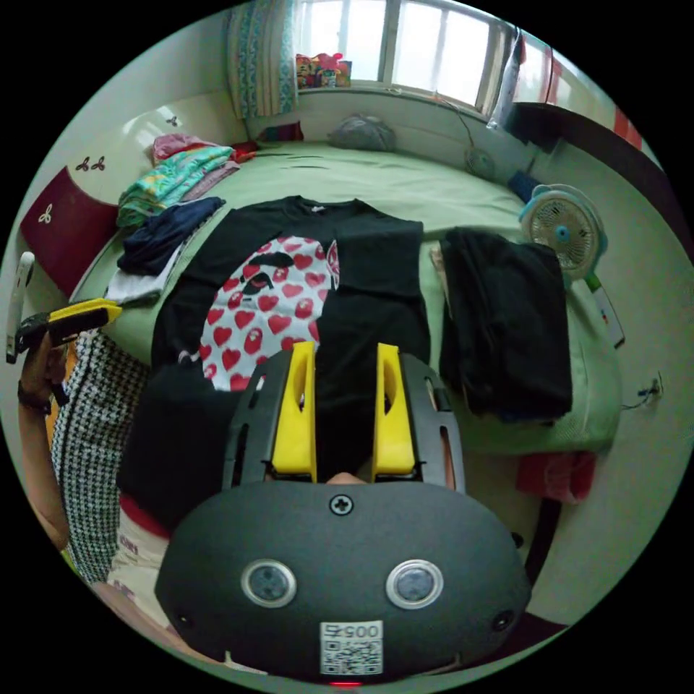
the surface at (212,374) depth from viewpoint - 269 mm
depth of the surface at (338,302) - 314 mm
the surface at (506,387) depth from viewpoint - 181 mm
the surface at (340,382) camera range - 264 mm
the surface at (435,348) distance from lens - 282 mm
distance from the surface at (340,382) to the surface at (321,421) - 57 mm
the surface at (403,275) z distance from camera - 328 mm
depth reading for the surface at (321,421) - 244 mm
